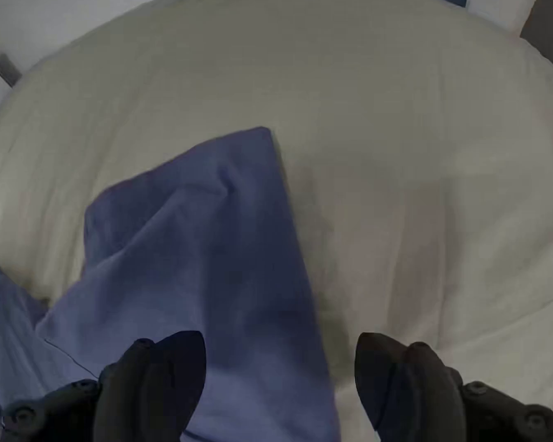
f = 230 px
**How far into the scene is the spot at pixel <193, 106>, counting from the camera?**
18.1 cm

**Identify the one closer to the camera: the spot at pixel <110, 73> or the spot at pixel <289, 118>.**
the spot at pixel <289, 118>

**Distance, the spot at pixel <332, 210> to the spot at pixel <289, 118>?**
7.8 cm

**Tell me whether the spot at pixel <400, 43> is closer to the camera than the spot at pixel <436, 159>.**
no

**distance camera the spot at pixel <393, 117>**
15.4 cm

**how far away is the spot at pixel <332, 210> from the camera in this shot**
13.5 cm

